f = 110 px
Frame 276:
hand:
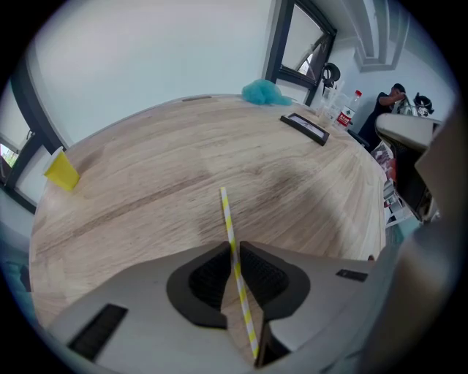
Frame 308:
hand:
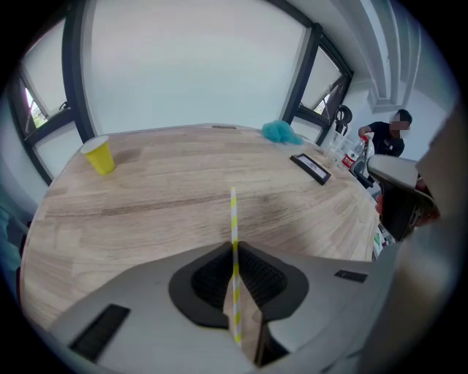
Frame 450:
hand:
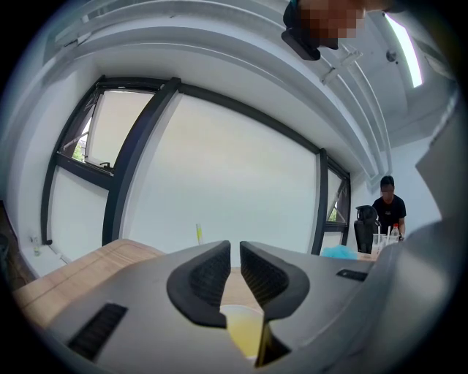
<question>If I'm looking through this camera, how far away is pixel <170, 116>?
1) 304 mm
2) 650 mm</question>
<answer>2)</answer>
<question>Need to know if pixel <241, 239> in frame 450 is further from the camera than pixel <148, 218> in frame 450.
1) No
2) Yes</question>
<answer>2)</answer>
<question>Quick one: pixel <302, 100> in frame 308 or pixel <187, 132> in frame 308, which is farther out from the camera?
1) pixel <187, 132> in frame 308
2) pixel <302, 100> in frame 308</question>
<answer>2)</answer>
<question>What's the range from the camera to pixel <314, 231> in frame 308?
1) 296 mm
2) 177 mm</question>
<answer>2)</answer>
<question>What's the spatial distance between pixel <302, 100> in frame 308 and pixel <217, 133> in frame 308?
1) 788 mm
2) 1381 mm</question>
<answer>2)</answer>
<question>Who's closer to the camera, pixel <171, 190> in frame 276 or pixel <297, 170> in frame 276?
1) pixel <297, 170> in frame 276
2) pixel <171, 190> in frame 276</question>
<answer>2)</answer>
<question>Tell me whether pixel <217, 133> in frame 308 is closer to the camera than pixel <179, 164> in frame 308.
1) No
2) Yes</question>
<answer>1)</answer>
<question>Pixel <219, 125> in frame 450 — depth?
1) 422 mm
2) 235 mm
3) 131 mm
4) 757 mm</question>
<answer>4)</answer>
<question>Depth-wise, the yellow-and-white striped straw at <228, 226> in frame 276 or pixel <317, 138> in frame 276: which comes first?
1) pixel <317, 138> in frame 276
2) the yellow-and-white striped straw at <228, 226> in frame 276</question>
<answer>2)</answer>
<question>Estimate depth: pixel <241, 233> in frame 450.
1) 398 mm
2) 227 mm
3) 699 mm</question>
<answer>3)</answer>
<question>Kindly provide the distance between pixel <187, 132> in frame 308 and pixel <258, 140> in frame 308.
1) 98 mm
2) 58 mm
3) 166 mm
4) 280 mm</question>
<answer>4)</answer>
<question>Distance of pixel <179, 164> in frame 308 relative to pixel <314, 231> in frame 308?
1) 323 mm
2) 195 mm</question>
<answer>1)</answer>
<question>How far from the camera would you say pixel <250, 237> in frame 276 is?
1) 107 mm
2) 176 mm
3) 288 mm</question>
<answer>1)</answer>
